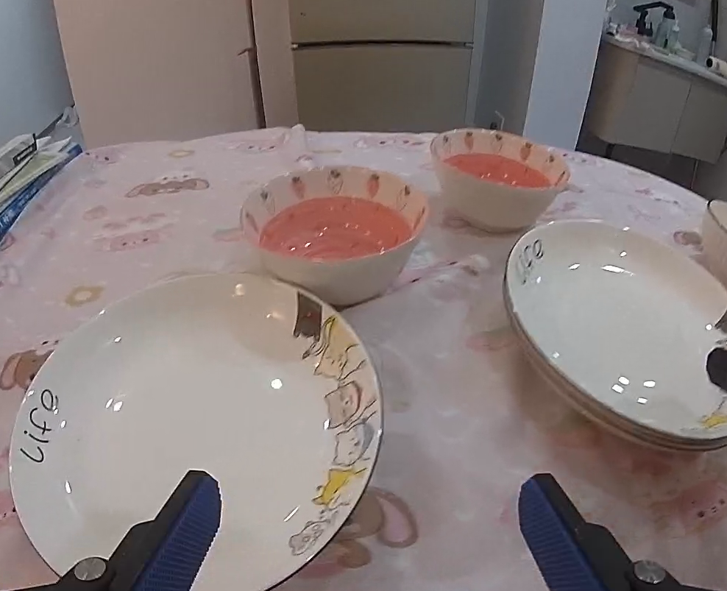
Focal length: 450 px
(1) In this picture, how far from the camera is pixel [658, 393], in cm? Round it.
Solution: About 24 centimeters from the camera.
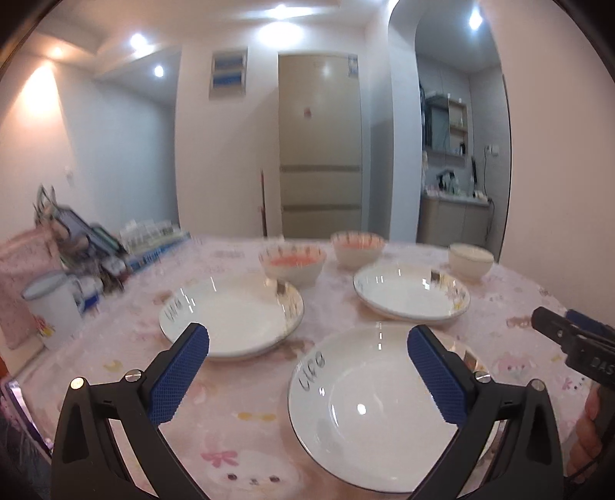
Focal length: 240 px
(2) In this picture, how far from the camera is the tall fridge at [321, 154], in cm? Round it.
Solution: About 135 centimeters from the camera.
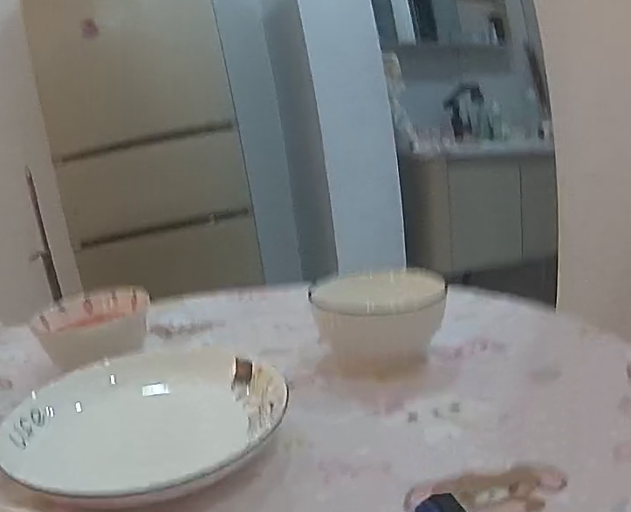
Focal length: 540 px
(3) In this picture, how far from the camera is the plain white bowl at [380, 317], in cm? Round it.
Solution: About 40 centimeters from the camera.
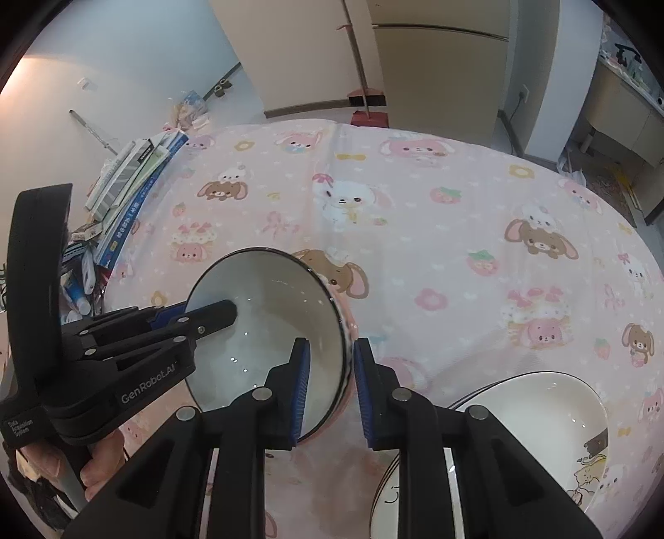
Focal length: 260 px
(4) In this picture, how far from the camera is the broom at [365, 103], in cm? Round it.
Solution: About 114 centimeters from the camera.
